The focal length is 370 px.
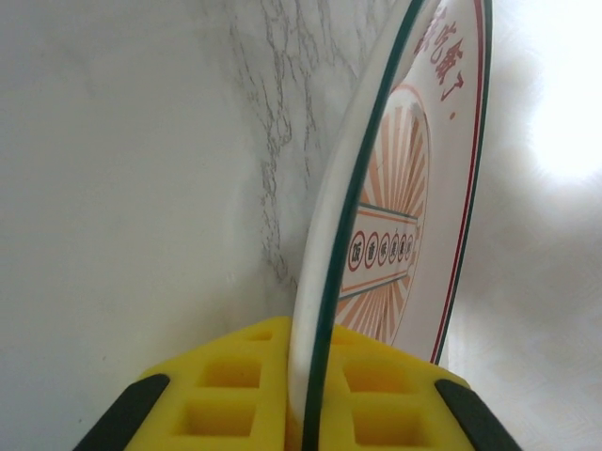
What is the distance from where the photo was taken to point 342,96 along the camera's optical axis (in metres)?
0.14

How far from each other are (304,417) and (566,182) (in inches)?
11.49

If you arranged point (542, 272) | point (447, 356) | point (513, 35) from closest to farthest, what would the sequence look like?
point (513, 35)
point (542, 272)
point (447, 356)

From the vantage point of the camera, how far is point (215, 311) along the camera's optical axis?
91 mm

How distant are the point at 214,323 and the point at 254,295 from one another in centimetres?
1.5

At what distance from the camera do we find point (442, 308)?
0.21 metres

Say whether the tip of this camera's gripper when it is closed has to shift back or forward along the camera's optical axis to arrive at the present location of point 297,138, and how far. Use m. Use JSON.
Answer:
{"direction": "forward", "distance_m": 0.023}

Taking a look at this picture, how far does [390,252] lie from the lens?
150mm

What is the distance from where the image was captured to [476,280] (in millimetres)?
324

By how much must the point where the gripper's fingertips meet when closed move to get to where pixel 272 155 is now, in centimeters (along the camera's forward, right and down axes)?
(1.2, -0.9, -5.0)

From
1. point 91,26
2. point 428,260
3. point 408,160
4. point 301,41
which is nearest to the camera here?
point 91,26

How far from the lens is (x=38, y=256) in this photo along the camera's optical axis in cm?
5.7

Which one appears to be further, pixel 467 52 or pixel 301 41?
pixel 467 52

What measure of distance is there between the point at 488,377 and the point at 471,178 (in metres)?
0.24

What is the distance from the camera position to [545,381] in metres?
0.32

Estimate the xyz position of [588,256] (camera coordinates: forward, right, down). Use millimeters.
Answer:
(274, 217, 25)

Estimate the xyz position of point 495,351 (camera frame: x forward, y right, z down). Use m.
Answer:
(0.332, 0.178, 0.117)

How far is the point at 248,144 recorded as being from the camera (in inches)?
3.87

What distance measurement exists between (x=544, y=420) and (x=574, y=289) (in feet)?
0.43

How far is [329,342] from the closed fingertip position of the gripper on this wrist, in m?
0.03

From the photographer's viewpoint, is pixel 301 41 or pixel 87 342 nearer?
pixel 87 342

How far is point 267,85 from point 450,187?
0.397 feet

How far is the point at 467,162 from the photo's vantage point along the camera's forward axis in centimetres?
19.1

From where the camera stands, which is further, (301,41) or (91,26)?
(301,41)

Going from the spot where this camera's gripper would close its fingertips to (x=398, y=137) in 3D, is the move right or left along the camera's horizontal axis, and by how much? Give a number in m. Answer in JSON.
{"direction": "right", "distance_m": 0.034}

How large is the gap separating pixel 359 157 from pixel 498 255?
296mm

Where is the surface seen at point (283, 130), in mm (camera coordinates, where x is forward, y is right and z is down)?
(111, -5, -28)
